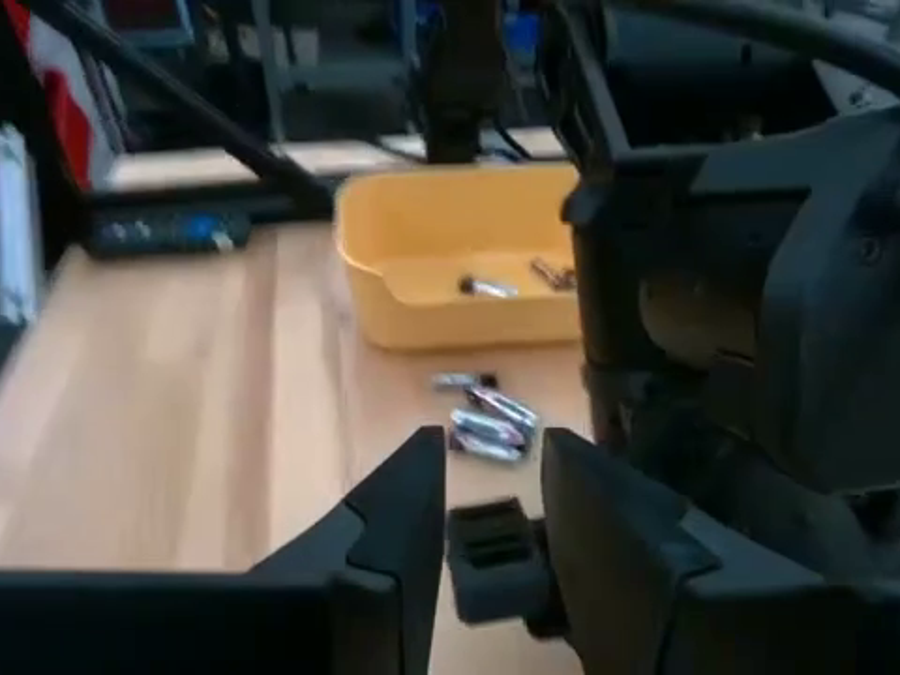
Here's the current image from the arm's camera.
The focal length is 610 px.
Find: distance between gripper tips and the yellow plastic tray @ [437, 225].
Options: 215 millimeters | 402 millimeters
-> 402 millimeters
